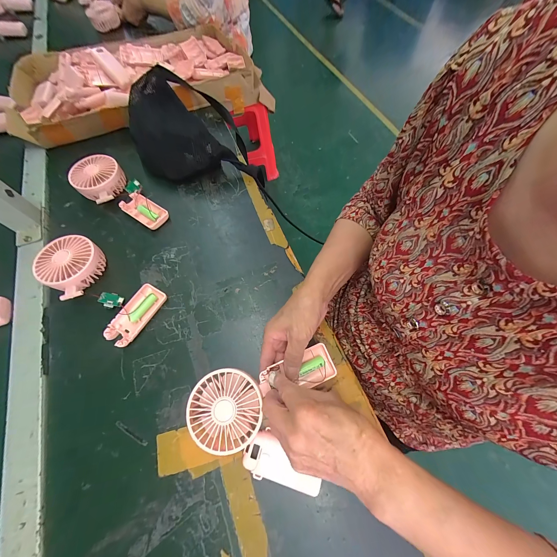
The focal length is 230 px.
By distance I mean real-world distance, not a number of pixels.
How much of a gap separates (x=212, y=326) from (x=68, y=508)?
0.251 m

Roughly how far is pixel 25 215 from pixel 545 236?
664 millimetres

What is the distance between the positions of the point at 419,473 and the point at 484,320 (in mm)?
136

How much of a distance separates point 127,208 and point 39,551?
0.469 meters

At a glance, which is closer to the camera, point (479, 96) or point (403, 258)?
point (479, 96)

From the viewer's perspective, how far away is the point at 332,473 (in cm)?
20.1

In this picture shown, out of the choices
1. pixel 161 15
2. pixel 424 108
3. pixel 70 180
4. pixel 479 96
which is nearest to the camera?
pixel 479 96

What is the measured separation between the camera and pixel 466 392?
206 millimetres

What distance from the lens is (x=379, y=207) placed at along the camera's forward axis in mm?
330

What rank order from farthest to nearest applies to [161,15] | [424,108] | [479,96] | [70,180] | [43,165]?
[161,15], [43,165], [70,180], [424,108], [479,96]

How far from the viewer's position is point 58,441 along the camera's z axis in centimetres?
29.3

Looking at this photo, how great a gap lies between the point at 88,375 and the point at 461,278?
0.466 m

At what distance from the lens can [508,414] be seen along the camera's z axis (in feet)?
0.595

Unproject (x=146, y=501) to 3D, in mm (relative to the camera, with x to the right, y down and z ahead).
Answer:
(-153, 257, 270)

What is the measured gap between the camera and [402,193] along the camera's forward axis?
26.8 cm

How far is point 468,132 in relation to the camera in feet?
0.608

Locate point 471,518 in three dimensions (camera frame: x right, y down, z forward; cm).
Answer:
(14.5, 18.0, 17.5)

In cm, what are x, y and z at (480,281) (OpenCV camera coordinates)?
(16.3, 0.3, 18.9)

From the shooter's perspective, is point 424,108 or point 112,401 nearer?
point 424,108

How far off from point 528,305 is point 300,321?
0.189 metres

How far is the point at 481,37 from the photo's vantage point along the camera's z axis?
0.569 ft

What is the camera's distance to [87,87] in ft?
1.659

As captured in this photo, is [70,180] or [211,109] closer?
[70,180]
